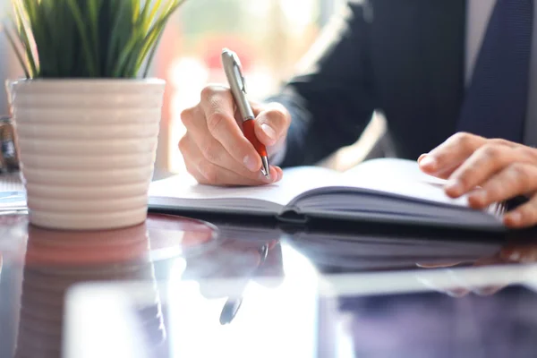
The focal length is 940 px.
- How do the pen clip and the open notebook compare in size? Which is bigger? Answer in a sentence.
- my pick is the open notebook
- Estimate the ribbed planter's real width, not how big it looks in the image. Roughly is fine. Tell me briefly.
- Just about 106 mm.
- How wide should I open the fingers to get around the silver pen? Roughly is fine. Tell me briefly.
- 11 mm or so.
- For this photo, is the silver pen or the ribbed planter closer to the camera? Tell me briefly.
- Going with the ribbed planter.
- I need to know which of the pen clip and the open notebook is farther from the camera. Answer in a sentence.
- That would be the pen clip.
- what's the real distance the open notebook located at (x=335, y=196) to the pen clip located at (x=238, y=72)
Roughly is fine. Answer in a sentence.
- It's about 187 mm.
